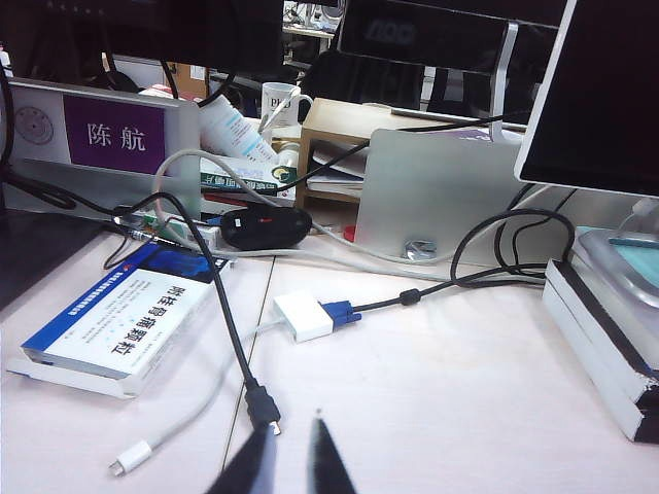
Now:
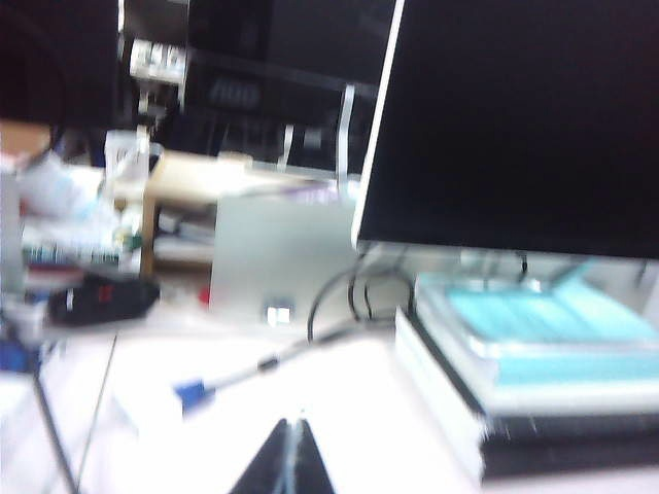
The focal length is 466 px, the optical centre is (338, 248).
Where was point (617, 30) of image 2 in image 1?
out of view
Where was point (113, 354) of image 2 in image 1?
[272, 273]
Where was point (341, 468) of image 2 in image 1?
[483, 400]
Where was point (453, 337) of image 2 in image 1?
[617, 288]
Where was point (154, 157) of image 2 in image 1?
[306, 102]
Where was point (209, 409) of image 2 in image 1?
[355, 331]
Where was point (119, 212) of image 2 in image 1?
[276, 152]
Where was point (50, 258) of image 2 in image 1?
[222, 186]
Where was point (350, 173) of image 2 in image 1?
[505, 116]
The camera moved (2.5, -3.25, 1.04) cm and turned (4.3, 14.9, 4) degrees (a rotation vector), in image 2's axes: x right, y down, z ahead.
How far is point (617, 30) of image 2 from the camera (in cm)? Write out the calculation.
Same point in image 1: out of view, so can't triangulate
Estimated depth ≈ 40.6 cm
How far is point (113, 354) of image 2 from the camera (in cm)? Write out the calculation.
Same point in image 1: (272, 273)
Lens distortion: small
Corrected for the turn = (272, 273) rotated by (-4.3, -14.9, -4) degrees = (143, 321)
Disparity in y = 321 - 354 = -33 px
Pixels from centre = 321 - 248 = 73 px
Depth = (focal length × move down - pixels from centre × move ahead) / disparity = (466 × (-3.25) - 73 × 1.04) / (-33) = (-1514.5 - 75.92) / (-33) = -1590.42 / (-33) = 48.2 cm
